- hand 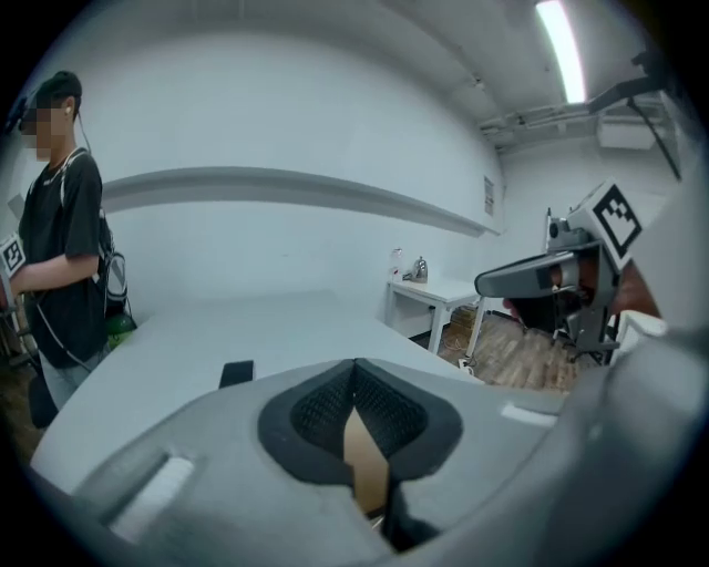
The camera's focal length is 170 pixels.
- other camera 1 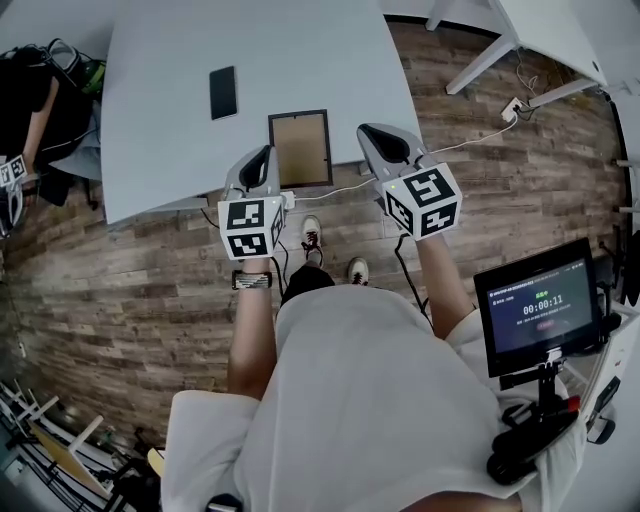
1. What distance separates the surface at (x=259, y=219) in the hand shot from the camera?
Roughly 0.92 m.
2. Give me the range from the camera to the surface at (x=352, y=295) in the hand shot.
It's about 1.31 m away.
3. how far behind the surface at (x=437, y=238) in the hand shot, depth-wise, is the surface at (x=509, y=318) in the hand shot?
The surface at (x=509, y=318) in the hand shot sits 0.65 m further back.
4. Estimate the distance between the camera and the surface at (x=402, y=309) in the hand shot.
Depth: 1.59 m.
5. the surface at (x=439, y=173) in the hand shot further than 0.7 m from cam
yes
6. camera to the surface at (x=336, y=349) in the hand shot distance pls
Around 0.47 m.
